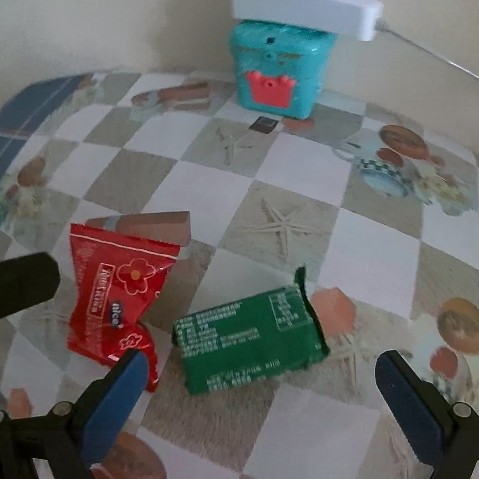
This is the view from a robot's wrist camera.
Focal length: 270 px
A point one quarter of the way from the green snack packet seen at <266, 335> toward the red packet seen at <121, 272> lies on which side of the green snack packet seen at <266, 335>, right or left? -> left
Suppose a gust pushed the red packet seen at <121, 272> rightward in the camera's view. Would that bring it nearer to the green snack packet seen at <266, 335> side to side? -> yes
